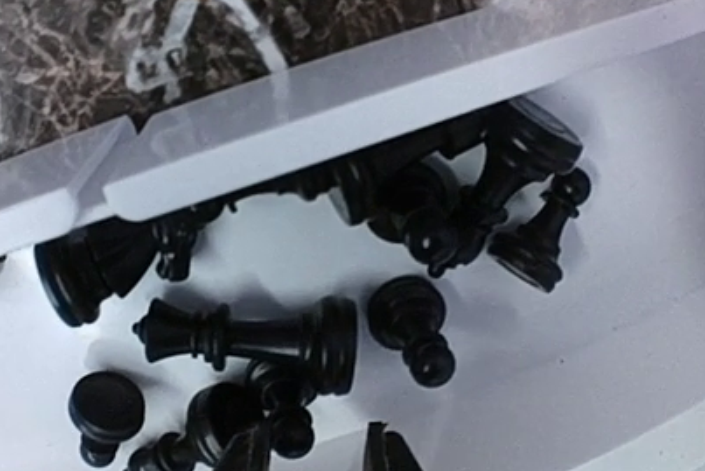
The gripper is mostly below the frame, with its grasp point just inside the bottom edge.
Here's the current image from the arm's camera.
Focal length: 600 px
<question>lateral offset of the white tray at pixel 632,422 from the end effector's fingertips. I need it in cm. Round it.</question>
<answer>6 to the right</answer>
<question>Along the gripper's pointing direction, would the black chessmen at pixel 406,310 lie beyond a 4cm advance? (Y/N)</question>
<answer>N</answer>
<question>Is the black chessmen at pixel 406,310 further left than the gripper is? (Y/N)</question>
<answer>N</answer>
